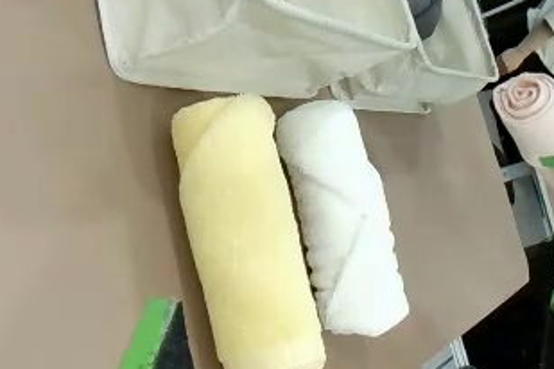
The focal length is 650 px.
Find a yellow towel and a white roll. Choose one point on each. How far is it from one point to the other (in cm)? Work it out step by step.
Yellow towel: pixel (235, 190), depth ≈ 44.1 cm
White roll: pixel (337, 190), depth ≈ 55.4 cm
Gap across the image ≈ 6.8 cm
Depth gap = 55.4 − 44.1 = 11.3 cm
Straight-line distance = √(gap across the image² + depth gap²) = √(6.8² + 11.3²) = 13.2 cm
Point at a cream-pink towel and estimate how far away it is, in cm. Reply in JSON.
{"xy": [545, 124], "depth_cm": 65.3}
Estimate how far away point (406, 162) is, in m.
0.840
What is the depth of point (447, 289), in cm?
83.0
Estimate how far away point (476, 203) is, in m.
1.034
